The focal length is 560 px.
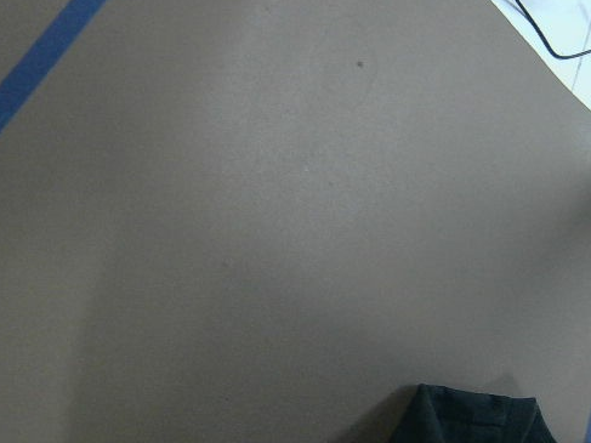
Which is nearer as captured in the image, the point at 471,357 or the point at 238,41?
the point at 238,41

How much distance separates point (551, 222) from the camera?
1.251 ft

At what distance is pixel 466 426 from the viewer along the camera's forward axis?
1.011 feet

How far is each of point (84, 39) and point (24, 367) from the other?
5.04 inches

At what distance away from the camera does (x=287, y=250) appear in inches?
10.59

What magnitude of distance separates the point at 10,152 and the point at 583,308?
0.366 meters

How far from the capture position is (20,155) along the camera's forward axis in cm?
21.3

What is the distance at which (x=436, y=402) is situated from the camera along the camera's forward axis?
11.87 inches

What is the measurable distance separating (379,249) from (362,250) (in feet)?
0.038

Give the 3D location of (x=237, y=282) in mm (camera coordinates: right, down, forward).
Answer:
(-26, 27, 254)

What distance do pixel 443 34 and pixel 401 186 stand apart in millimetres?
106

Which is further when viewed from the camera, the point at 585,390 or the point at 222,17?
the point at 585,390

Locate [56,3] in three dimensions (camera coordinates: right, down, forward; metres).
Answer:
(-0.094, -0.086, 0.226)

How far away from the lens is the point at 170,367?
0.234 metres

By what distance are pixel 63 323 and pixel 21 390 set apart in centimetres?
2.6

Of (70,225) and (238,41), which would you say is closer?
(70,225)

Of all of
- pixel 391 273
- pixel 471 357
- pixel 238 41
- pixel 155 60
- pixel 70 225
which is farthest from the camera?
pixel 471 357

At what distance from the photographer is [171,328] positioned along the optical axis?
0.775ft

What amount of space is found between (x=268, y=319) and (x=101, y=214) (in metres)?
0.087

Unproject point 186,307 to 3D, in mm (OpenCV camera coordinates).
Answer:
(-46, 36, 241)

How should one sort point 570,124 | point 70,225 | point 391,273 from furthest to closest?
point 570,124
point 391,273
point 70,225

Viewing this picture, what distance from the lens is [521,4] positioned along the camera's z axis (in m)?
0.569

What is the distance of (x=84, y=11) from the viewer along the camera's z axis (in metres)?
0.231
